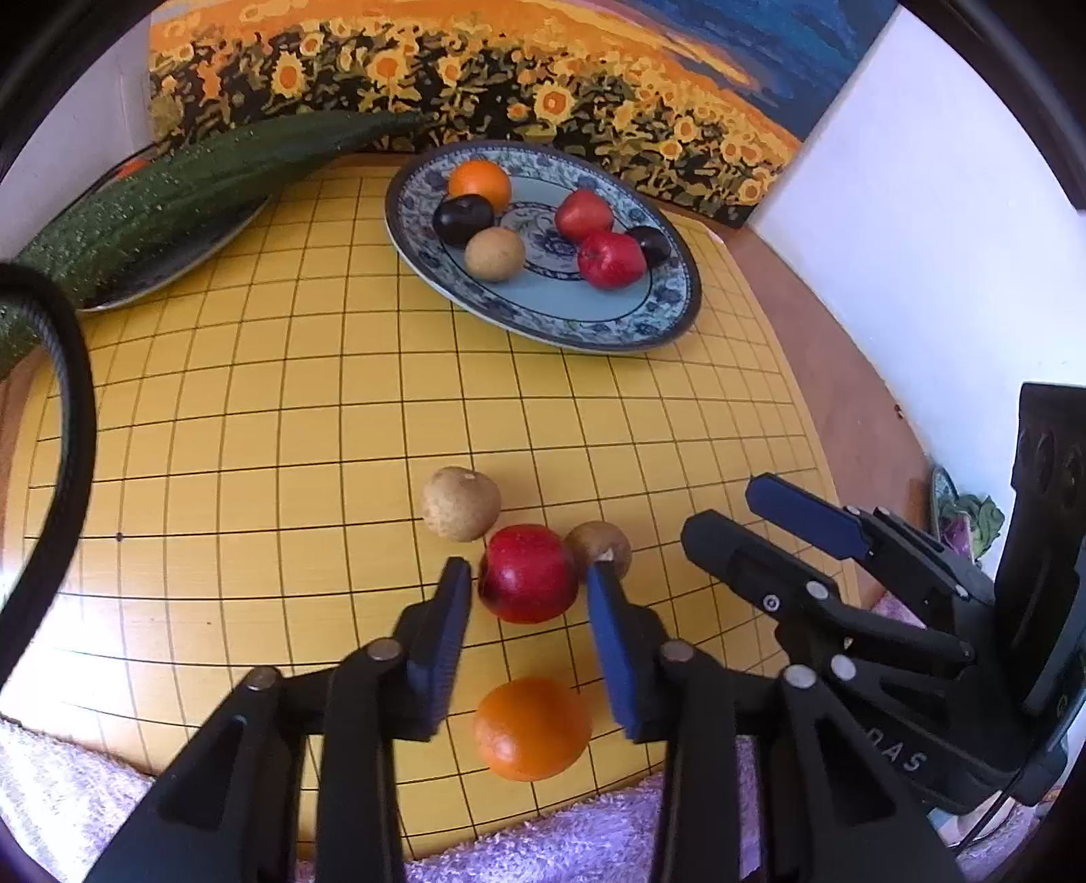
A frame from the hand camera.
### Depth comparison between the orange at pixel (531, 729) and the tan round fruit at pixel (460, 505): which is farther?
The tan round fruit

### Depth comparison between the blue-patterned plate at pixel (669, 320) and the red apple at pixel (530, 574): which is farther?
The blue-patterned plate

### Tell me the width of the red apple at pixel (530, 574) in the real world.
Approx. 2.9 cm

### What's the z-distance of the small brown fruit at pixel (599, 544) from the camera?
Approx. 12.9 cm

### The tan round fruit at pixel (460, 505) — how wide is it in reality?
Approx. 2.4 cm

